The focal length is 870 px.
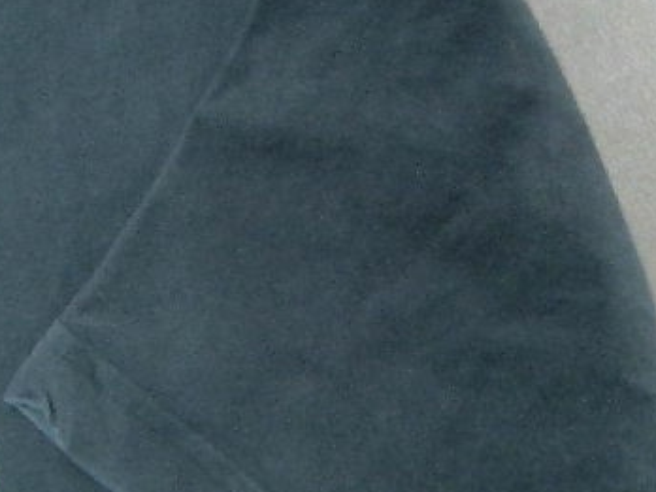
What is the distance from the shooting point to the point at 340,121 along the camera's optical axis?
0.645ft

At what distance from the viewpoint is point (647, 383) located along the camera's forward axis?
16.0 cm

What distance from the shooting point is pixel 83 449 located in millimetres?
210

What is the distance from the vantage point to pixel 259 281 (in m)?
0.200

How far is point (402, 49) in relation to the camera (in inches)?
7.53

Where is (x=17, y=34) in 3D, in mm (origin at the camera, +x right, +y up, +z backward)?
(-83, 56, -241)

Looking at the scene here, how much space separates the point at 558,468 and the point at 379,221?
6.3 cm

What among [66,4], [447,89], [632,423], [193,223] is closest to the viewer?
[632,423]

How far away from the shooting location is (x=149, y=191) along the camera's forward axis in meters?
0.214

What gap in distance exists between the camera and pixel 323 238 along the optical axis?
0.195m

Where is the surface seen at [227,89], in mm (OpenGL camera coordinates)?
(-24, 37, -211)

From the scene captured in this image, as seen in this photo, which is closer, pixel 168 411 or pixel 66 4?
pixel 168 411

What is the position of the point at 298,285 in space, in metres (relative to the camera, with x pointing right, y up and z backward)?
(-0.007, -0.009, -0.196)

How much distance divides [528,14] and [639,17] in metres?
0.030

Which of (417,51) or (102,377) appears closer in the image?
(417,51)

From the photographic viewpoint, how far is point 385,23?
194 millimetres

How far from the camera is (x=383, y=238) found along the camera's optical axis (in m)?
0.188

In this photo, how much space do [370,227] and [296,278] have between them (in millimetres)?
21

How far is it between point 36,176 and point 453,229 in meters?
0.114

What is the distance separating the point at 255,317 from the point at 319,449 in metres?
0.034

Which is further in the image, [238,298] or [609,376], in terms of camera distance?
[238,298]

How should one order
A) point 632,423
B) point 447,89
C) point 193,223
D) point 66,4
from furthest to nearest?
point 66,4
point 193,223
point 447,89
point 632,423
